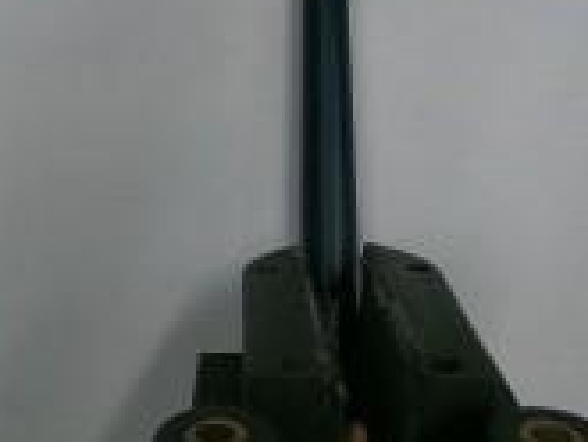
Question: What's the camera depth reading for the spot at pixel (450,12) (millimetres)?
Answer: 122 mm

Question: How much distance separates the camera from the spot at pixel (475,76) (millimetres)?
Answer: 120 mm

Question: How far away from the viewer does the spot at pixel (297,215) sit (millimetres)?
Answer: 100 mm

